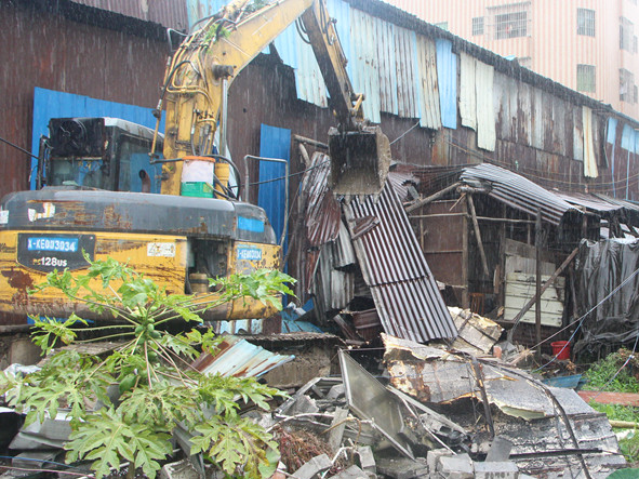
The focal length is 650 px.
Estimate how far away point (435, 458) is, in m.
5.445
